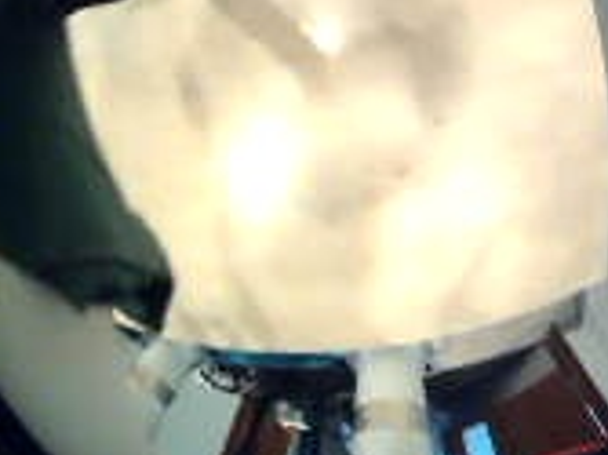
Which of the two, pixel (194, 220) or pixel (598, 169), is further from the camera?
pixel (194, 220)
Need depth of pixel (449, 96) from the camera. In cm, please. Roughly is fine.
22
Tell me the distance from the viewpoint to pixel (504, 340). In cm, please. Roughly is fine.
126
Depth estimate for pixel (413, 223), please. In cm, please. Roughly is fine.
29
